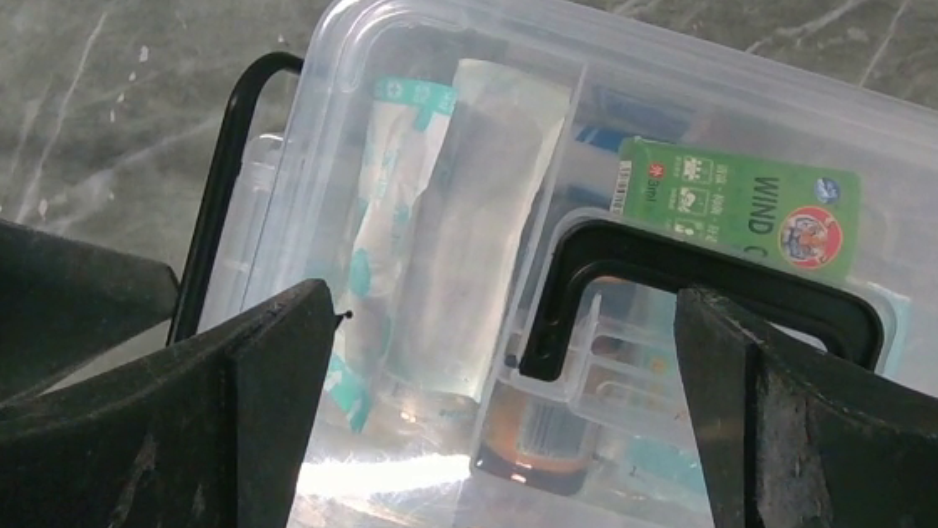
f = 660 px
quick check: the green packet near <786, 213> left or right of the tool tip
My answer: right.
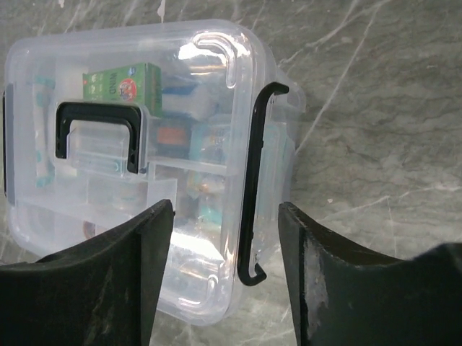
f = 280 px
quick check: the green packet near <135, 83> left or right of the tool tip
My answer: left.
